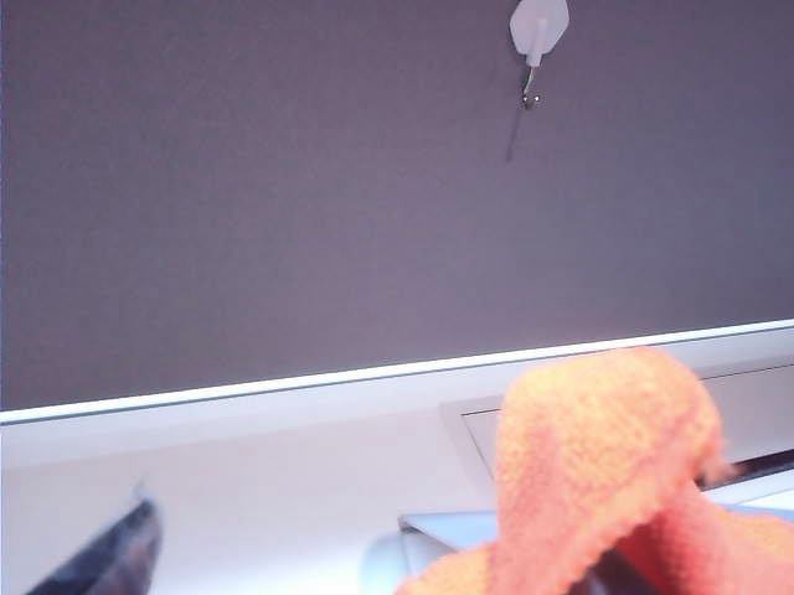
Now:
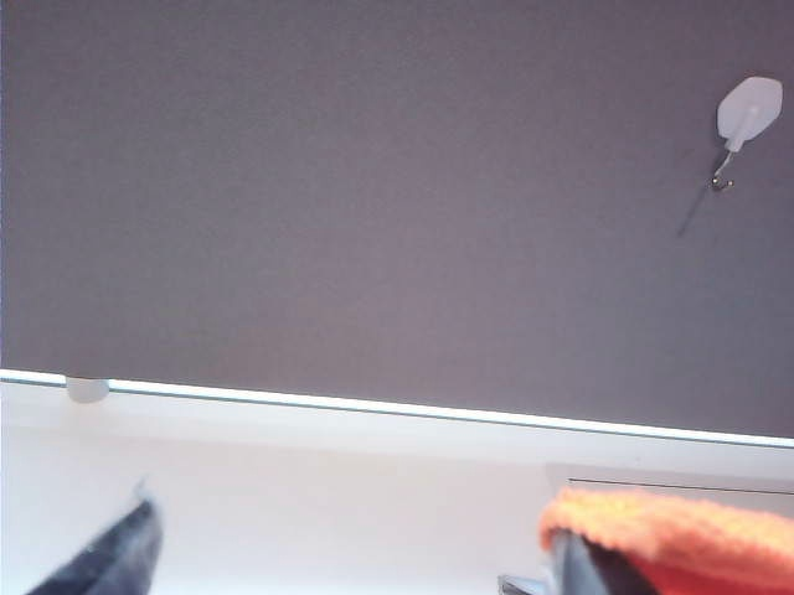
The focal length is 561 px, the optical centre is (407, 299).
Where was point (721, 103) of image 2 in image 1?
[512, 17]
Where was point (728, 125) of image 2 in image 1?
[524, 41]
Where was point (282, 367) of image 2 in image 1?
[142, 367]
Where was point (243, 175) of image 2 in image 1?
[31, 167]
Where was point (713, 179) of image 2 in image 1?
[523, 97]
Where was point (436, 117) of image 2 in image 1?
[228, 71]
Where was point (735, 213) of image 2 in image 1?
[552, 128]
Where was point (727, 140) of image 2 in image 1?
[527, 56]
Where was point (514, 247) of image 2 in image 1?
[351, 197]
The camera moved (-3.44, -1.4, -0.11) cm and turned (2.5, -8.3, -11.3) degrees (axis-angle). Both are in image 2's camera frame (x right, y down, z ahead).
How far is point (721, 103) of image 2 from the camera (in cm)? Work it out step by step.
Match in image 1: (512, 17)
Lens distortion: small
With the camera's turn undone = (512, 17) rotated by (-2.5, 8.3, 11.3) degrees = (649, 69)
Disparity in x = 649 - 721 = -72 px
Pixels from centre = 649 - 407 = 242 px
Depth = (focal length * move right - pixels from centre * move ahead) / disparity = (561 * (-3.44) - 242 * (-0.11)) / (-72) = (-1929.84 - (-26.62)) / (-72) = -1903.22 / (-72) = 26.4 cm
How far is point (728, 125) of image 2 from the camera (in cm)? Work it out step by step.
Match in image 1: (524, 41)
Lens distortion: small
With the camera's turn undone = (524, 41) rotated by (-2.5, 8.3, 11.3) degrees = (657, 95)
Disparity in x = 657 - 728 = -71 px
Pixels from centre = 657 - 407 = 250 px
Depth = (focal length * move right - pixels from centre * move ahead) / disparity = (561 * (-3.44) - 250 * (-0.11)) / (-71) = (-1929.84 - (-27.5)) / (-71) = -1902.34 / (-71) = 26.8 cm
